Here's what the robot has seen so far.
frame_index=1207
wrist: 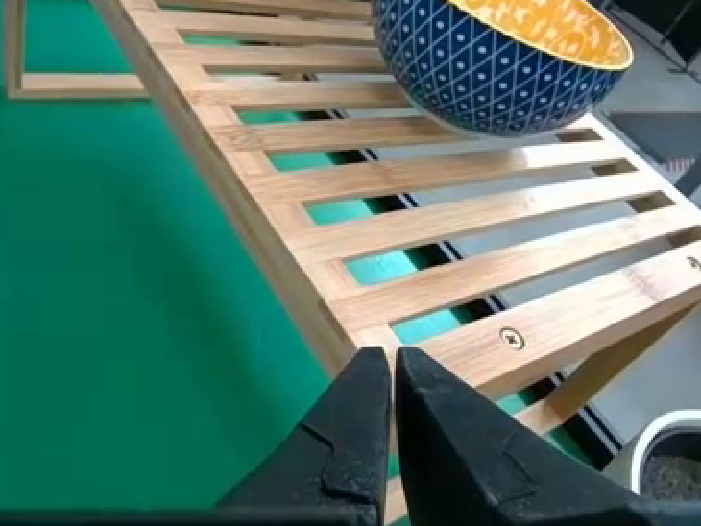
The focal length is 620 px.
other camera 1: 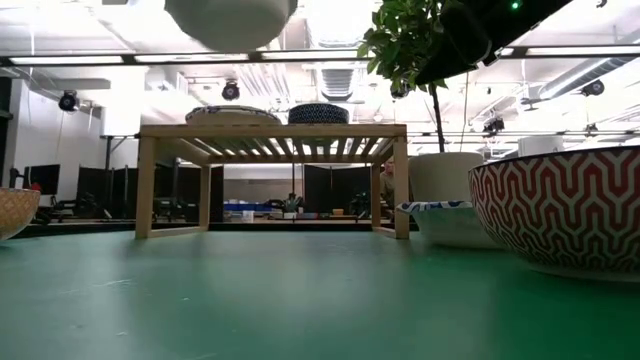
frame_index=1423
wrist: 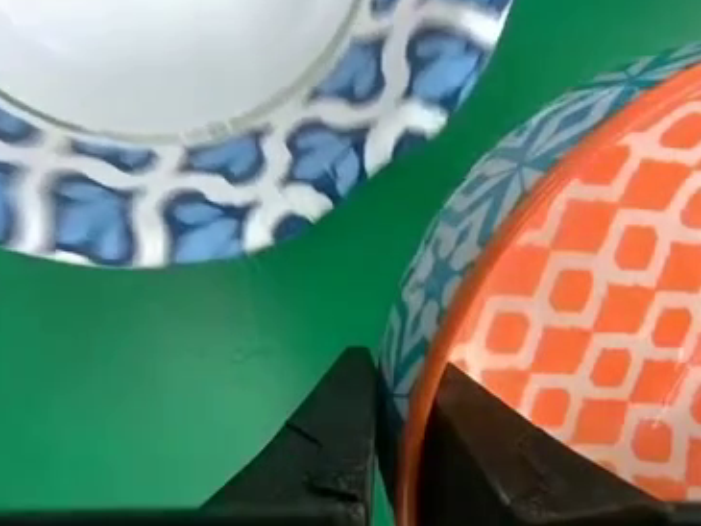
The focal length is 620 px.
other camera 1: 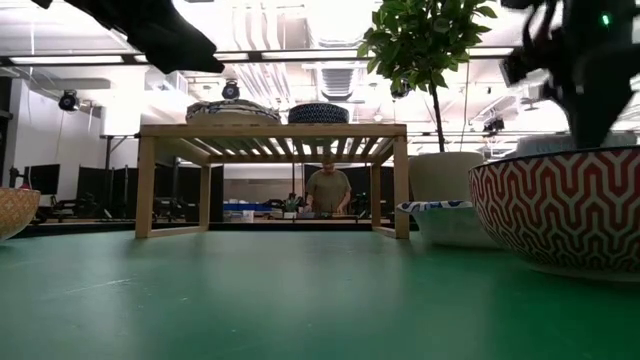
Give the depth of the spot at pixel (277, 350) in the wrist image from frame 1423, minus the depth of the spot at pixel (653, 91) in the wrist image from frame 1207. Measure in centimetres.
-346.3
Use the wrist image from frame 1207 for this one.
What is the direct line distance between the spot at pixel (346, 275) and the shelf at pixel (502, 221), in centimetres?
8.6
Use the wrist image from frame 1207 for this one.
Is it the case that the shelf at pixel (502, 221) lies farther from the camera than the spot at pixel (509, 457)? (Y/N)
Y
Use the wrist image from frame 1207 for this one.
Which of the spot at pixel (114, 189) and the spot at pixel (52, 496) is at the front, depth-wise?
spot at pixel (52, 496)
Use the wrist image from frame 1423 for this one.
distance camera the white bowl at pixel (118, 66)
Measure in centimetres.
16.8
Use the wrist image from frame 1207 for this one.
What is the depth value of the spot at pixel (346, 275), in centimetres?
19.9
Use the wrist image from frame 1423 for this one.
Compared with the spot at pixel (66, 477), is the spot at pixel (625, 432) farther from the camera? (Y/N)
N
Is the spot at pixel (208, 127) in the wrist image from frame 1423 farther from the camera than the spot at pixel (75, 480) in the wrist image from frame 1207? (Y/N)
N
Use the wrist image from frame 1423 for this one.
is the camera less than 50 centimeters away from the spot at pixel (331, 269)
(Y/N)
Y
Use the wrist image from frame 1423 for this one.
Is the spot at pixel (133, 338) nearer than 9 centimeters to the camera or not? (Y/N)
N
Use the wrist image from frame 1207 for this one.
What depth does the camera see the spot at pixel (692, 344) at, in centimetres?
210.9
